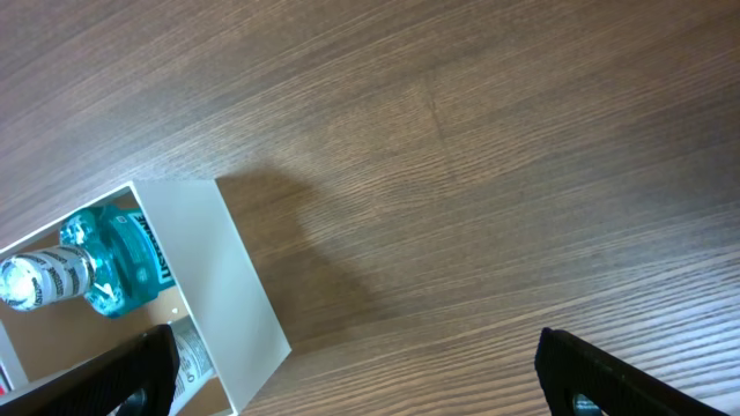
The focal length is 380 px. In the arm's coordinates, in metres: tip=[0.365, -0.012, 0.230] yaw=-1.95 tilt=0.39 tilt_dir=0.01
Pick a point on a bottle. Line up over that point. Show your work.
Bottle: pixel (106, 265)
Where the gripper would land: (411, 228)
Error right in the image ≈ -0.185 m
Error up in the image ≈ -0.012 m
Image right, in the arm's axes = (cos(yaw), sin(yaw)) = (cos(-1.95), sin(-1.95)) = (-0.370, -0.929)
Image up, in the arm's axes = (-sin(yaw), cos(yaw)) = (0.929, -0.370)
Move = error right * image right + error up * image up = -0.185 * (-0.370, -0.929) + (-0.012) * (0.929, -0.370) = (0.057, 0.176) m
New position = tip + move = (0.365, -0.012) + (0.057, 0.176) = (0.422, 0.164) m
Length of the move = sqrt(0.057^2 + 0.176^2) = 0.185 m
Already lined up (within 0.02 m)? 0.185 >= 0.02, so no
